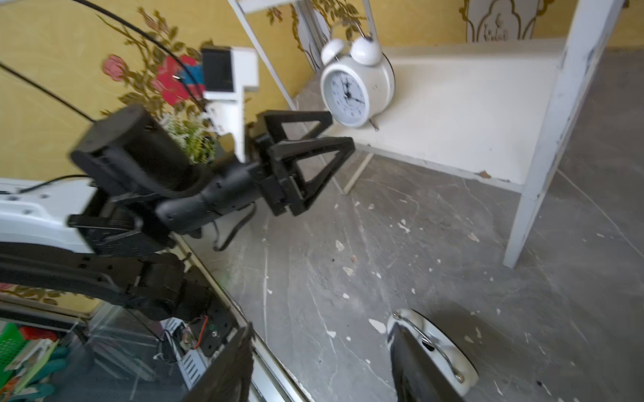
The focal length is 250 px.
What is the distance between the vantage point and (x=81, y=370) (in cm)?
52.5

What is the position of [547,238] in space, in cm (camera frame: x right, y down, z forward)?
(29.1, 4.6, 32.9)

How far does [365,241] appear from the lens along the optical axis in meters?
0.425

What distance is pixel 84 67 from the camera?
1.634 feet

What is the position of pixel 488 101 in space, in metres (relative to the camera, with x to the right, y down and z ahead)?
(0.184, -0.103, 0.277)

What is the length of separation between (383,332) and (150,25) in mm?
747

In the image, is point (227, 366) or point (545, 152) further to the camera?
point (545, 152)

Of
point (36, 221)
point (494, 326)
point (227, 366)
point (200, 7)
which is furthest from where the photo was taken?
point (200, 7)

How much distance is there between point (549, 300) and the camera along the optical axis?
0.296m

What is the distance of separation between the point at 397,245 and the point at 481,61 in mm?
258

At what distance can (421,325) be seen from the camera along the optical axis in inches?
9.93

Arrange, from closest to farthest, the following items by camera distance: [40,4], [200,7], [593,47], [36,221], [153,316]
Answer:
[593,47]
[36,221]
[153,316]
[40,4]
[200,7]

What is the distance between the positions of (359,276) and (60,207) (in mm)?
364

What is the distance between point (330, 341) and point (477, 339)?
187mm

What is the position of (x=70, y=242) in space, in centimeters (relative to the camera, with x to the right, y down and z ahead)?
(-24.0, 3.7, 23.4)

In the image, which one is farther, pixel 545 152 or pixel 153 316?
pixel 153 316

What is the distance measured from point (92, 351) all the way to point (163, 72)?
2.015ft

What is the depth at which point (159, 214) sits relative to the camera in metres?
0.231

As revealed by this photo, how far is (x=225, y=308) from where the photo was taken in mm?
457

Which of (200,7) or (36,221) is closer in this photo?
(36,221)

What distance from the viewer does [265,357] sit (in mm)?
388

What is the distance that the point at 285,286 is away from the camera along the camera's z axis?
44.1 centimetres

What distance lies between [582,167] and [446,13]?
459 millimetres
